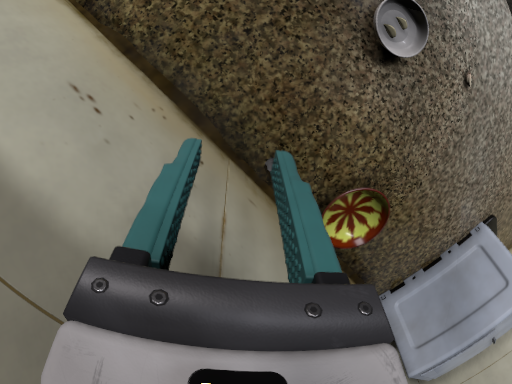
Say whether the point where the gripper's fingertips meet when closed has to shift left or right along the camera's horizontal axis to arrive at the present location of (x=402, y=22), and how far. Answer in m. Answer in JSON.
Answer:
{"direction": "right", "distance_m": 0.205}

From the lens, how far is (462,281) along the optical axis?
1.480 ft

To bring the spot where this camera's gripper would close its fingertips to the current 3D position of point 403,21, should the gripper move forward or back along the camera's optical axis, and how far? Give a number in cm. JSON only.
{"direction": "forward", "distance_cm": 8.8}

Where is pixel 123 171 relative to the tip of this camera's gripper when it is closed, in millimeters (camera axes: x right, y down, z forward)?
(-83, 8, 4)

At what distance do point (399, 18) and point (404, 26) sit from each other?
0.042 ft

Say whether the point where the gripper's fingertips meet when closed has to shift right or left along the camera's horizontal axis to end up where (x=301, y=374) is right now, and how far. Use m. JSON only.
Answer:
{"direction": "right", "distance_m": 0.021}

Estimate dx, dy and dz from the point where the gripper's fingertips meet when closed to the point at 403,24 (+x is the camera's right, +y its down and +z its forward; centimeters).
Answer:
(20.7, -19.8, 9.1)

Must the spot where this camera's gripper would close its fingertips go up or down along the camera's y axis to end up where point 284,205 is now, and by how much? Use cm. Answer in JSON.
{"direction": "down", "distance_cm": 2.9}

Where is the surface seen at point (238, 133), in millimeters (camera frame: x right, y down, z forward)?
(-24, -80, 352)

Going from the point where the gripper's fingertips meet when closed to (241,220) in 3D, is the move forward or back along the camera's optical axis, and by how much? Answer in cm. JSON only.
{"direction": "forward", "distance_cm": 11.4}

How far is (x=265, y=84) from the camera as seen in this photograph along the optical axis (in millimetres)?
317

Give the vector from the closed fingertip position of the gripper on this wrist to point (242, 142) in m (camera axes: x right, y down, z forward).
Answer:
(-0.007, -0.046, 0.194)

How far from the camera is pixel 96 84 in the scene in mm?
194

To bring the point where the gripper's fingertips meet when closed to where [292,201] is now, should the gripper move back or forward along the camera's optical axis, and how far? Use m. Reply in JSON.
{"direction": "back", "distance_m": 0.049}

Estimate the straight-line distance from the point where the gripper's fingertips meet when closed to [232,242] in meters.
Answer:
0.100

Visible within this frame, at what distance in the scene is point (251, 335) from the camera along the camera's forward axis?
0.050 m

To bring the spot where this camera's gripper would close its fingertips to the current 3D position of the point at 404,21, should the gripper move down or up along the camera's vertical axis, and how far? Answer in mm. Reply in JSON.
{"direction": "up", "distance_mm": 201}

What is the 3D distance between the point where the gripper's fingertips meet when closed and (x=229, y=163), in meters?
0.190
